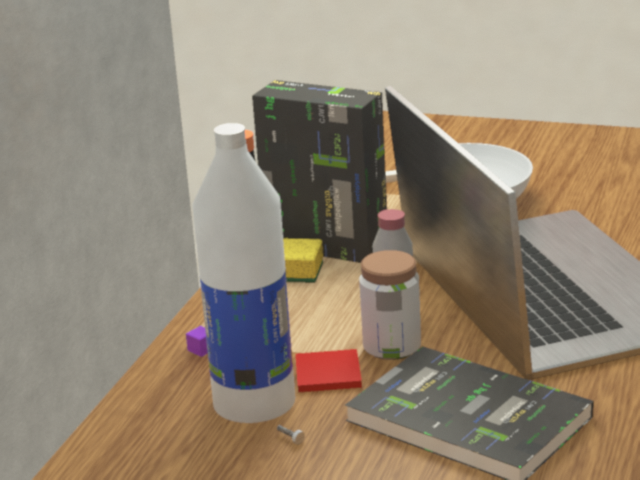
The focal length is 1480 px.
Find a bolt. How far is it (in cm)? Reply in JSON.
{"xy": [295, 435], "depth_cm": 148.9}
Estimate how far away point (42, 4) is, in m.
2.022
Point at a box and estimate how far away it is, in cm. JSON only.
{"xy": [324, 162], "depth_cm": 181.8}
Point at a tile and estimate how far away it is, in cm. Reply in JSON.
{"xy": [328, 370], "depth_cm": 160.6}
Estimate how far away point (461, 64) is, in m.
5.152
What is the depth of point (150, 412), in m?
1.568
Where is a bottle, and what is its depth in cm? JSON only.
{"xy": [243, 284], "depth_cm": 146.8}
